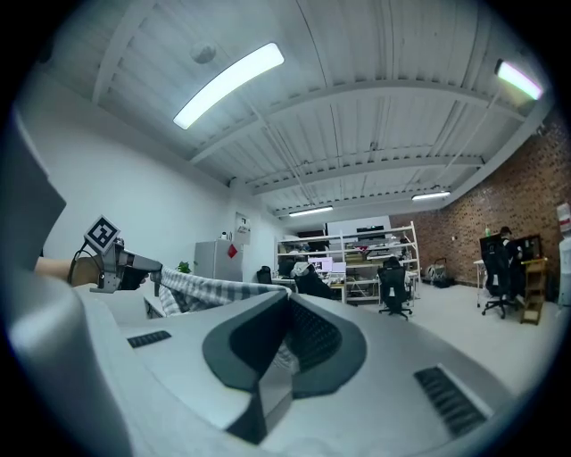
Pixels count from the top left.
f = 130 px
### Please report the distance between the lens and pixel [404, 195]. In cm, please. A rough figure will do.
about 293 cm

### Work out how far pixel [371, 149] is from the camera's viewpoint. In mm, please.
about 1771 mm

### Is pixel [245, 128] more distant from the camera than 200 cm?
nope

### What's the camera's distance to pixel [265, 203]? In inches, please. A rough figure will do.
about 151 in

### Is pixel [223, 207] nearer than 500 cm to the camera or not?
yep

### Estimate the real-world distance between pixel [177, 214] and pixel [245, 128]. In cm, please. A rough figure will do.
about 143 cm

